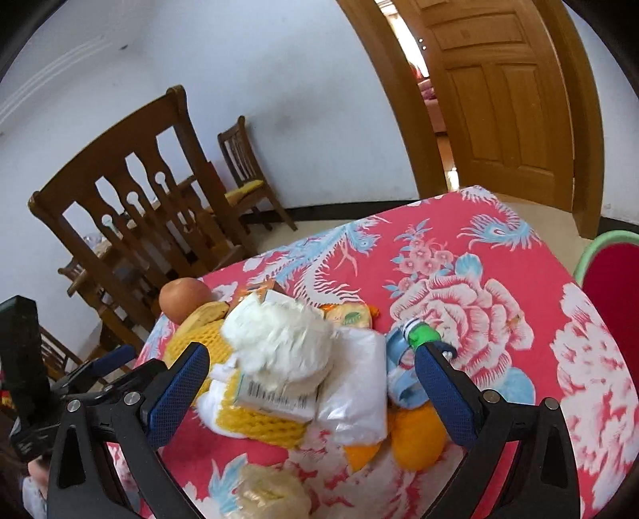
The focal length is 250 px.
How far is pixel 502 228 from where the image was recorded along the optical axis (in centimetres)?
20.6

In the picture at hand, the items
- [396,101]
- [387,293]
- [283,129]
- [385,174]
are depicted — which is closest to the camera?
[387,293]

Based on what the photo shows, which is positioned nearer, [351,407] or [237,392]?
[351,407]

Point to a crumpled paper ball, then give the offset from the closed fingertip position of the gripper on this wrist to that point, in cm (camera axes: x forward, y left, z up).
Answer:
(280,343), offset (-4.0, 1.4, 1.0)

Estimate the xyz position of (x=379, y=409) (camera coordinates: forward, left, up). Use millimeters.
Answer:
(100, -31, -63)

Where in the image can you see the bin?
(611, 288)

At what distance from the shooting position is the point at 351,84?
88.3cm

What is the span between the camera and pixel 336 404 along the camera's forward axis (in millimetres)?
103

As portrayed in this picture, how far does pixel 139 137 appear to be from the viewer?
342 mm

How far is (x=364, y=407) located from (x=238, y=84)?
1.77m

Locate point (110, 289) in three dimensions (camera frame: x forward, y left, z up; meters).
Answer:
(0.416, 0.457, -0.037)

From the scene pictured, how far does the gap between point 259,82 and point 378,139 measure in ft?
2.65

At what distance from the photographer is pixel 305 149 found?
1.36 m

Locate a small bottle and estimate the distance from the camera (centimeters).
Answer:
(421, 335), 14.8 centimeters

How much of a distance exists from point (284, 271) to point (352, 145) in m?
1.10

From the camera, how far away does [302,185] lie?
1599 mm

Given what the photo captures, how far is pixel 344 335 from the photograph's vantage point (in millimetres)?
140

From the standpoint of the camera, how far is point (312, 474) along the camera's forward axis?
0.12 m

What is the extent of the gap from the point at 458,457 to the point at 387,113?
3.904 feet

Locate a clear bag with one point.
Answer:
(356,391)

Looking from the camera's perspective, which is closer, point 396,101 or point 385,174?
point 396,101
